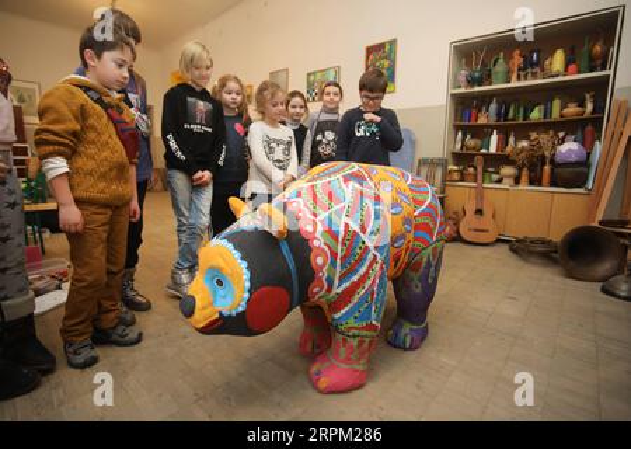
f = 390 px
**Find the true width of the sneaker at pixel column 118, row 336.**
0.3 ft

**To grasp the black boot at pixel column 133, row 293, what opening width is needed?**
0.3 ft

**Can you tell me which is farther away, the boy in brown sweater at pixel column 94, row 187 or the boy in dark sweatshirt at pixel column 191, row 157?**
the boy in dark sweatshirt

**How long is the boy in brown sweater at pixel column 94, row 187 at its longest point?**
4.2 ft

